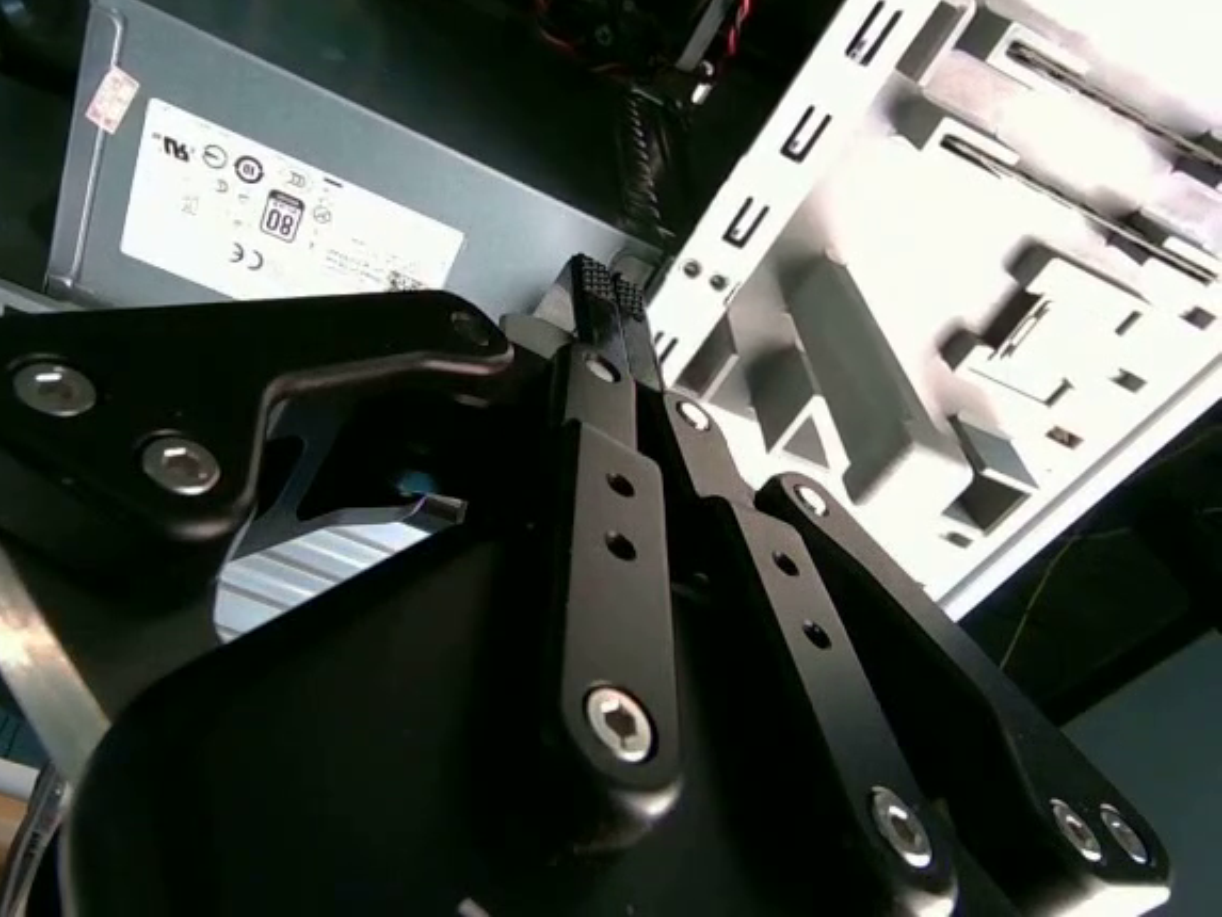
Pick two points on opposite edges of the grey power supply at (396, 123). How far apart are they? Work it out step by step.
Physical size ≈ 15.0 cm
Endpoints: (75, 115), (614, 130)
Size in pixels = sqrt((614 - 75)^2 + (130 - 115)^2) = 539 px
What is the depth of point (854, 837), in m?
0.07
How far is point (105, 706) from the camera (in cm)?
6.4
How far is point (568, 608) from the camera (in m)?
0.07
